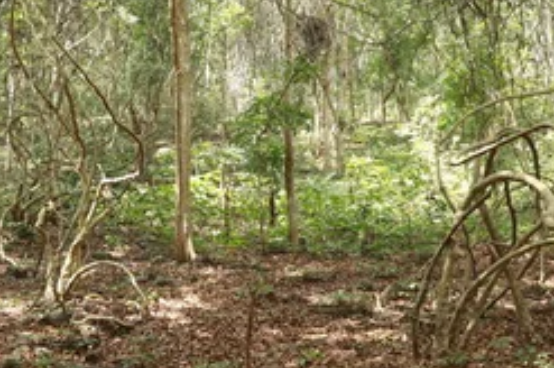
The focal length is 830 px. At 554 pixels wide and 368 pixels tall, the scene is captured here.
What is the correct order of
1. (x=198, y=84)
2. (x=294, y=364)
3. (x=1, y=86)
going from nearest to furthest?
(x=294, y=364) → (x=1, y=86) → (x=198, y=84)

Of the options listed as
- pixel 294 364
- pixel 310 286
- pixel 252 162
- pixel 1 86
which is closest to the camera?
pixel 294 364

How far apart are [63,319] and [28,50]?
24.0 feet

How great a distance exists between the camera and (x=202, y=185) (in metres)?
14.4

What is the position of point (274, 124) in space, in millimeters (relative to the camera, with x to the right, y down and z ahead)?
(-51, -902, 12552)

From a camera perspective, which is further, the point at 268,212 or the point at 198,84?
the point at 198,84

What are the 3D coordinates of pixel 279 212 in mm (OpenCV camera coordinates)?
(19, 496, 14726)

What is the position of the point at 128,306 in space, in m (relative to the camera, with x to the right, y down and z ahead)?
(-1.63, 1.34, 8.96)

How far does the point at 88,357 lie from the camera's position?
22.4ft

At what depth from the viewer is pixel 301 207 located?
1484cm

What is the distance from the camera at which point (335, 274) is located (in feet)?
36.2

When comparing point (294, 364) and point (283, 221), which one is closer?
point (294, 364)

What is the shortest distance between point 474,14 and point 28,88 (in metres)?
8.86

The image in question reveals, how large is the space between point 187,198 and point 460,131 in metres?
3.99

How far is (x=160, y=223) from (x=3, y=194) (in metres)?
3.23

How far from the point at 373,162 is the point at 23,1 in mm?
10855

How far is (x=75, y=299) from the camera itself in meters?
9.13

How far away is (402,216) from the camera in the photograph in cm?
1444

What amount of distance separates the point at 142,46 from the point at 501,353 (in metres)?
12.6

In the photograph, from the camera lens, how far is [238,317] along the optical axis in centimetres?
859

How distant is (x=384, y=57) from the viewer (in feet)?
44.1

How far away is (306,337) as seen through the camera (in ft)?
25.1

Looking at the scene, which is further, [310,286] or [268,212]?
[268,212]
